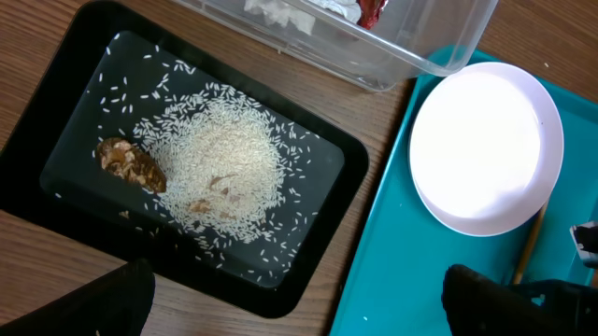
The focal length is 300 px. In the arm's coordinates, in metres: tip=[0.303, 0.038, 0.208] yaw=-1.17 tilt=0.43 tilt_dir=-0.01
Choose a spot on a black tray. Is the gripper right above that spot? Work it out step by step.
Black tray: pixel (47, 158)
Where the gripper would land: (260, 189)
Offset right in the picture ≈ -0.189 m
Offset up in the picture ≈ 0.029 m
Picture right, in the arm's axes = (cos(yaw), sin(yaw)) = (cos(-1.17), sin(-1.17)) = (0.390, -0.921)
Picture up, in the arm's axes = (-sin(yaw), cos(yaw)) = (0.921, 0.390)
Move = offset right · picture right + offset up · picture up = -0.189 · (0.390, -0.921) + 0.029 · (0.921, 0.390) = (-0.047, 0.185) m
Goal = tip + move = (0.303, 0.038) + (-0.047, 0.185) = (0.256, 0.223) m
Distance to move = √((-0.047)² + 0.185²) = 0.191 m
Lined up (within 0.02 m)? 0.191 ≥ 0.02, so no
